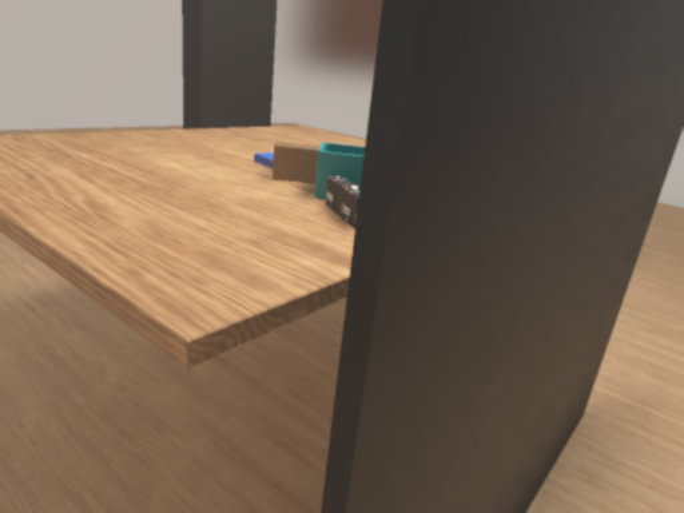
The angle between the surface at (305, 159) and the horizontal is 90 deg.
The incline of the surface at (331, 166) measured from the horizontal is 90 deg.
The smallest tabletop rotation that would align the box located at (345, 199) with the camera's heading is 23 deg.
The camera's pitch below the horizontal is 21 deg.
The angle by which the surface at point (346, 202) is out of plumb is 0 deg.
